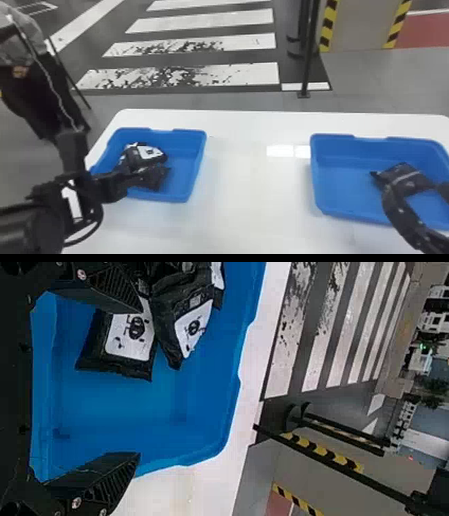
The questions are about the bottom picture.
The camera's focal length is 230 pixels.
Could you tell me how far apart the tilted packet at (183, 328) and the flat packet at (129, 338) really are? I need it in centimeters. 5.9 centimeters
How do the flat packet at (129, 338) and the spot at (186, 473) compare, which is closer to the camera? the flat packet at (129, 338)
distance from the spot at (274, 441) to the spot at (186, 473)? I need it in centimeters. 209.5 centimeters
How much distance separates the camera from the tilted packet at (183, 328)? I need it in centimeters. 26.4 centimeters
